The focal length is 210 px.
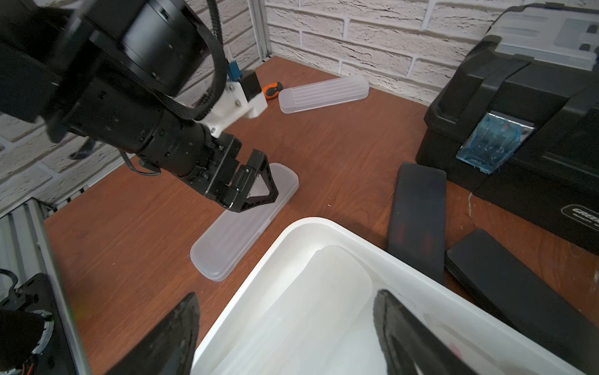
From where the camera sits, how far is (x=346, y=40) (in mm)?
543

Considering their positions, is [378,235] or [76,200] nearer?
[378,235]

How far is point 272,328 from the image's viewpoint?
0.25 meters

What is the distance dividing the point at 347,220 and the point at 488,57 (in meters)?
0.26

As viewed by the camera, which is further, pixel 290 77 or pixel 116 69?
pixel 290 77

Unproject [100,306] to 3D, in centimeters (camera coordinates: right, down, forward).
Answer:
(-29.5, 17.9, 32.8)

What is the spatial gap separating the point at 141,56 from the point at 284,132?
34.7 centimetres

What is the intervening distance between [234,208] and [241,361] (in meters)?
0.16

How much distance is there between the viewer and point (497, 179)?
0.29 m

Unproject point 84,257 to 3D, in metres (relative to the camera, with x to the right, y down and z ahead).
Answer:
(-0.370, 0.123, 0.380)

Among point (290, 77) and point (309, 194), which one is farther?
point (290, 77)

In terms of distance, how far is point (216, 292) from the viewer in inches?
12.42

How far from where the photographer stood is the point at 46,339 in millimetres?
297

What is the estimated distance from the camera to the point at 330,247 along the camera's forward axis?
10.88 inches

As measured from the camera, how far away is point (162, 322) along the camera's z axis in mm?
74

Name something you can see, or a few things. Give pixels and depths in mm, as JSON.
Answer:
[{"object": "ribbed frosted case", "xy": [324, 94], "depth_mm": 520}, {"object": "frosted white pencil case", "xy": [243, 224], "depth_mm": 362}]

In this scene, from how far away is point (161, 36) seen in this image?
0.14m

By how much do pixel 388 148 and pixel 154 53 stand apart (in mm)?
398
